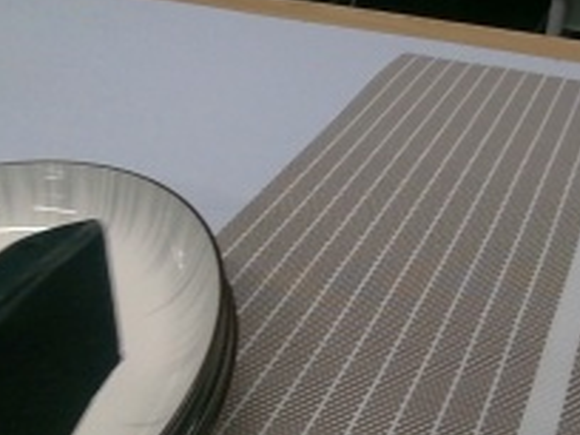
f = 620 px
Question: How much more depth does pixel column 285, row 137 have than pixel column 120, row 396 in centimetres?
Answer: ~14.3 cm.

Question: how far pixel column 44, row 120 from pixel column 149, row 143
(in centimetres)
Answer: ~7.9 cm.

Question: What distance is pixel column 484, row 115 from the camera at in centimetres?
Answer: ~35.2 cm.

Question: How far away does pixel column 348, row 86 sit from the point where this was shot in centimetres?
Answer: ~39.9 cm.

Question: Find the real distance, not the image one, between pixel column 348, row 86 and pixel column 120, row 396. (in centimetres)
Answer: ~25.4 cm.

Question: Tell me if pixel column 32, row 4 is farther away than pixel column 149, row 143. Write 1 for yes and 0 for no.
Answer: 1

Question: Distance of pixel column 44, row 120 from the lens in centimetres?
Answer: ~39.5 cm.

